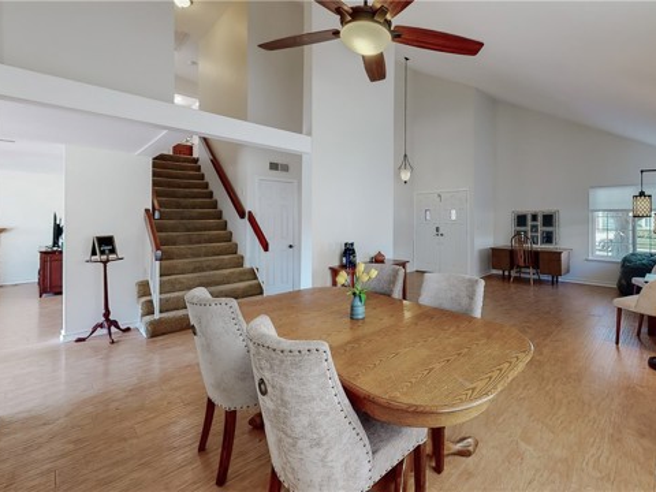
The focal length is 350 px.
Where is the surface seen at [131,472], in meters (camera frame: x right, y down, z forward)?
(-1.01, 1.18, 1.93)

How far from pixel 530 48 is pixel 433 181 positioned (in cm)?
491

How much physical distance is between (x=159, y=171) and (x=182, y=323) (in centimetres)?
313

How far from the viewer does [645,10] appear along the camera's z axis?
184 centimetres

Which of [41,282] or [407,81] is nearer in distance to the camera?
[41,282]

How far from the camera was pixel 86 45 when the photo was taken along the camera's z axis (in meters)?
3.20

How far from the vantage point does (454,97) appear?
746 centimetres

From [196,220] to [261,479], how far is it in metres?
4.68

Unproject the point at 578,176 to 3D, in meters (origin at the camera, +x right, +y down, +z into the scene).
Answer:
(5.24, -1.44, 6.64)

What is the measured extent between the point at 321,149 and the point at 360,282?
274 centimetres

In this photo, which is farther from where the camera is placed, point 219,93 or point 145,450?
point 219,93

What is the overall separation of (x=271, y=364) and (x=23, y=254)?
9057mm

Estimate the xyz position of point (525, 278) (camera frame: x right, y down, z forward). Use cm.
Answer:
(445, 72, 729)

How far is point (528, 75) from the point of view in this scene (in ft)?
13.6

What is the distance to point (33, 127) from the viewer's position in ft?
11.7

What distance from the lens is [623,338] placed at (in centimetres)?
348

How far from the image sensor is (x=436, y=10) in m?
3.23

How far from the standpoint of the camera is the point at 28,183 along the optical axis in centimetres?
779

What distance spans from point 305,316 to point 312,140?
2.75 meters

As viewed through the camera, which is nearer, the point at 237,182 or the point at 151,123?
the point at 151,123

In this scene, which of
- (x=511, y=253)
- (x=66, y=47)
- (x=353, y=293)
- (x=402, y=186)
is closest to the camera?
(x=353, y=293)

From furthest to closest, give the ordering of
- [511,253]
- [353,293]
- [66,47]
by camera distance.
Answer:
1. [511,253]
2. [66,47]
3. [353,293]

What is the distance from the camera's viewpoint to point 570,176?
6744 millimetres
